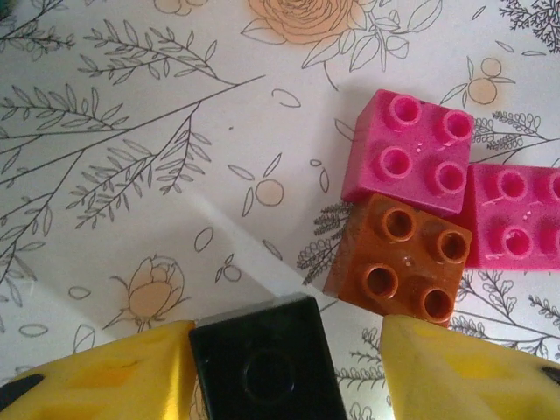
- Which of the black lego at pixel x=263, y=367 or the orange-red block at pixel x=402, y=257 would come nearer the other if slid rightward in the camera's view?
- The black lego.
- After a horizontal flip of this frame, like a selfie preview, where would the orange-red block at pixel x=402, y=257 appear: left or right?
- Left.
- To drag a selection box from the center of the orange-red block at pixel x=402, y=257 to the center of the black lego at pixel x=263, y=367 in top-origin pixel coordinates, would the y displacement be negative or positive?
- Positive.
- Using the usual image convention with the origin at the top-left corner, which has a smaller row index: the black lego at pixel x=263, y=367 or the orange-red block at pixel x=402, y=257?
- The orange-red block.
